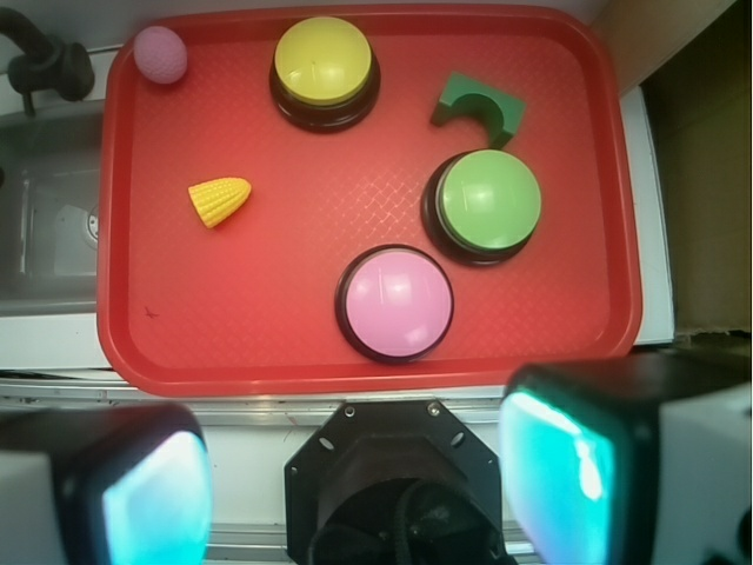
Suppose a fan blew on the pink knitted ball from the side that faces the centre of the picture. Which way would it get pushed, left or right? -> Left
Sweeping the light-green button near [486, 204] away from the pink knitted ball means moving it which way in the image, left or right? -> Right
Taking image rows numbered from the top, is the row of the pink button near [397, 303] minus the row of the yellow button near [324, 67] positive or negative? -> Positive
